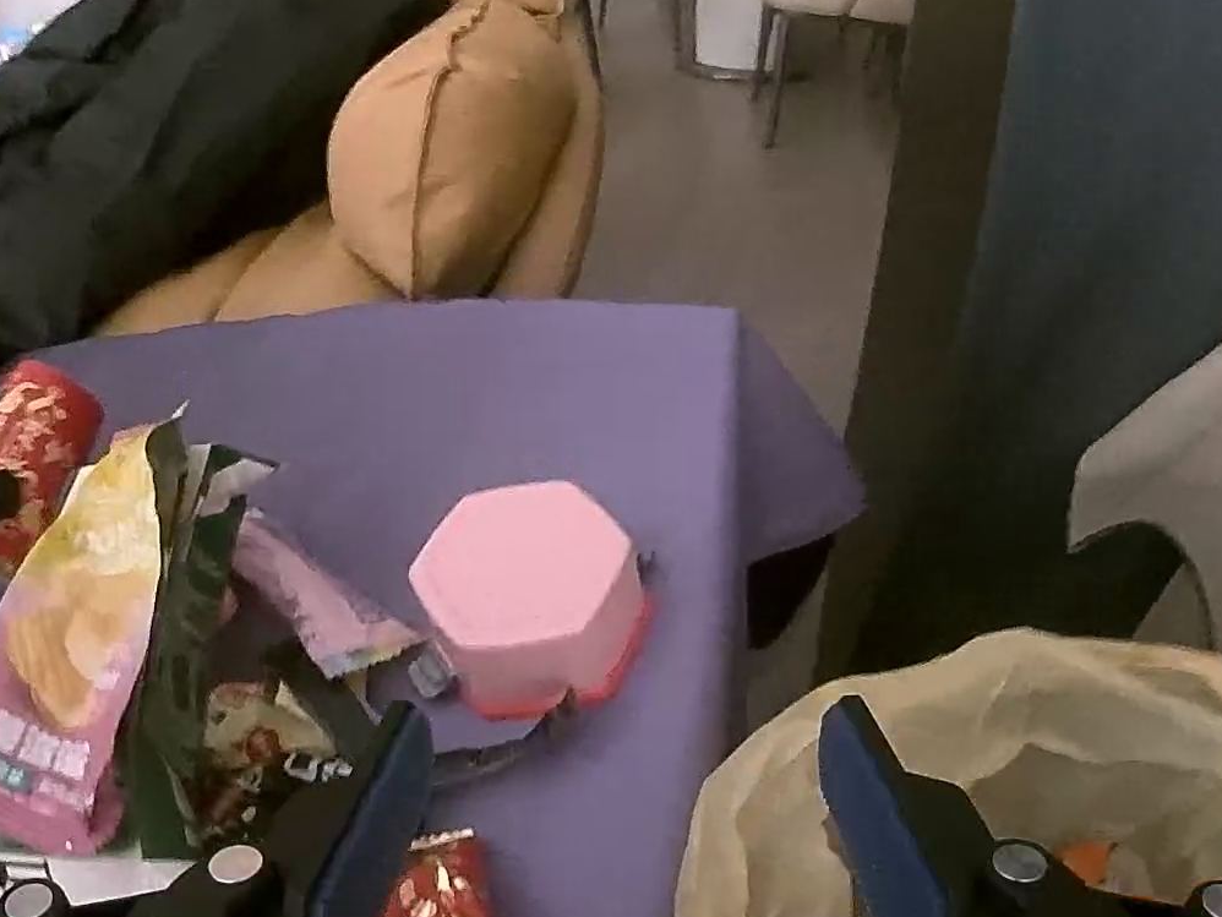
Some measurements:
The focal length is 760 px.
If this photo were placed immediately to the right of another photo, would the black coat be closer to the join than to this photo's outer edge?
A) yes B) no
A)

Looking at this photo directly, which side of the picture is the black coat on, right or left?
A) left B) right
A)

